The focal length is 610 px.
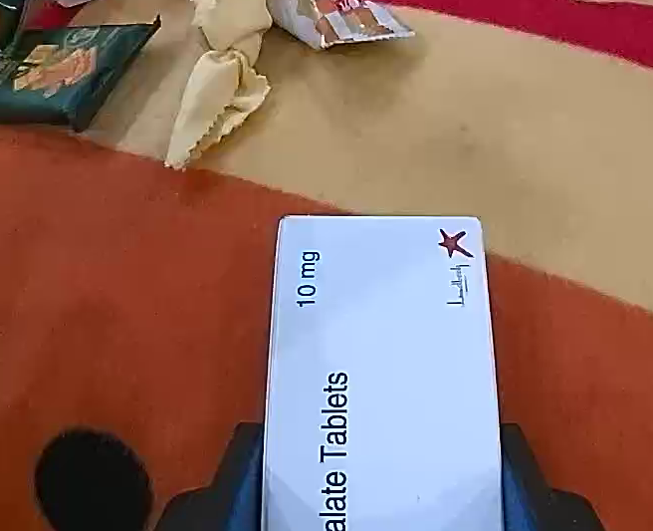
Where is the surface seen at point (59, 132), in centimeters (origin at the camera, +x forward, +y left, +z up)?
(19.1, 9.1, 4.5)

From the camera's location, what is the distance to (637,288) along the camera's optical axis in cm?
13.4

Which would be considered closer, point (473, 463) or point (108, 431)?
point (473, 463)

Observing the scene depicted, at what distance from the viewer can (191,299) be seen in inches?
5.93

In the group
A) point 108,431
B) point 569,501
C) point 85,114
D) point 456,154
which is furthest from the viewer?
point 85,114

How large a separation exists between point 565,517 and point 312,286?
64mm

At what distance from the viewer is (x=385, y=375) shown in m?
0.110

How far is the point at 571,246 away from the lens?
14.2 cm

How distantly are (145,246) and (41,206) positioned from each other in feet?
0.146

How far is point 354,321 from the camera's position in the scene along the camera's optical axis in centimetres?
11.6

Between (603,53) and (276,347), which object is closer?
(276,347)

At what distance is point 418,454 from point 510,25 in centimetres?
14.4

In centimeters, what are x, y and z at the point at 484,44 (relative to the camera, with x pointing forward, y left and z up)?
(18.0, -4.9, 7.0)

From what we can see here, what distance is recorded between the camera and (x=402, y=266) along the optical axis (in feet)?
0.394

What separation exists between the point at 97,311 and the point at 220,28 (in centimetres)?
8.9

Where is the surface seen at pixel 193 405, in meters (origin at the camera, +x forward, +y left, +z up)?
(0.136, 0.031, -0.032)

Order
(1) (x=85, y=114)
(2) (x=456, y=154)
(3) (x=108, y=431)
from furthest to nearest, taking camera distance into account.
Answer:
(1) (x=85, y=114) > (2) (x=456, y=154) > (3) (x=108, y=431)

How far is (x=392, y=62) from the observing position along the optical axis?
0.180 metres

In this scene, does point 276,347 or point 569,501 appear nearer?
point 569,501

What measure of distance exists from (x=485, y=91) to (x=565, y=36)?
0.039m

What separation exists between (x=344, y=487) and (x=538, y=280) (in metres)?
0.070

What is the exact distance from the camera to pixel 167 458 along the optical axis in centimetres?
13.1

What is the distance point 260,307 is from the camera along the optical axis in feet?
0.481
